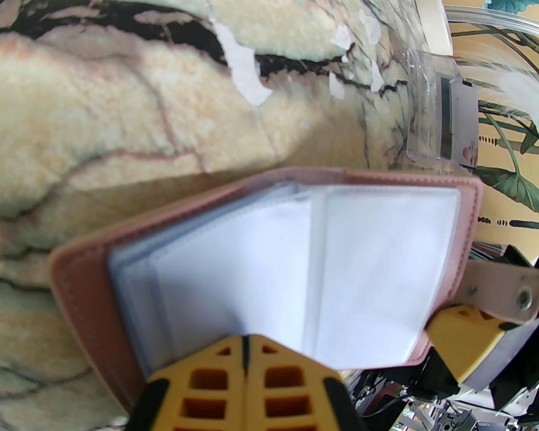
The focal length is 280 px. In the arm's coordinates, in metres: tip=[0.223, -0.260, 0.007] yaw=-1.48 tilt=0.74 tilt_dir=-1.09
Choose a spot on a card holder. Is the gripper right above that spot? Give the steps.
Card holder: pixel (295, 261)
Where the gripper would land: (221, 331)
Error right in the image ≈ 0.022 m
Error up in the image ≈ 0.027 m
Image right, in the arm's axes = (cos(yaw), sin(yaw)) = (cos(-1.48), sin(-1.48)) = (0.091, -0.996)
Image up, in the arm's axes = (-sin(yaw), cos(yaw)) = (0.996, 0.091)
Move = error right × image right + error up × image up = 0.022 × (0.091, -0.996) + 0.027 × (0.996, 0.091) = (0.029, -0.019) m
New position = tip + move = (0.223, -0.260) + (0.029, -0.019) = (0.252, -0.279) m
Length of the move = √(0.029² + (-0.019)²) = 0.035 m
Lined up (within 0.02 m)? 0.035 ≥ 0.02, so no
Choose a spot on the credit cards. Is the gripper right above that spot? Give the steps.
Credit cards: pixel (460, 123)
Where the gripper would land: (221, 331)
Error right in the image ≈ 0.248 m
Error up in the image ≈ 0.107 m
Image right, in the arm's axes = (cos(yaw), sin(yaw)) = (cos(-1.48), sin(-1.48)) = (0.091, -0.996)
Image up, in the arm's axes = (-sin(yaw), cos(yaw)) = (0.996, 0.091)
Move = error right × image right + error up × image up = 0.248 × (0.091, -0.996) + 0.107 × (0.996, 0.091) = (0.129, -0.237) m
New position = tip + move = (0.223, -0.260) + (0.129, -0.237) = (0.352, -0.497) m
Length of the move = √(0.129² + (-0.237)²) = 0.270 m
Lined up (within 0.02 m)? 0.270 ≥ 0.02, so no
